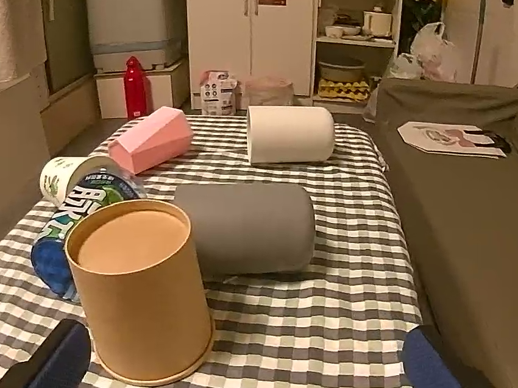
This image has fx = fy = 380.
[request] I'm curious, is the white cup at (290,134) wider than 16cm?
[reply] No
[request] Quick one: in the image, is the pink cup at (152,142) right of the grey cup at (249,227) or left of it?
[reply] Left
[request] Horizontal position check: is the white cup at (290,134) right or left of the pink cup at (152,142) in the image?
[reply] Right
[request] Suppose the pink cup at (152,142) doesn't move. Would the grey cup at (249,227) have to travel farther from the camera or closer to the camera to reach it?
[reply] Farther
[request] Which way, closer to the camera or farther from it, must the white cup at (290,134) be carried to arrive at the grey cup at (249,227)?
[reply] Closer
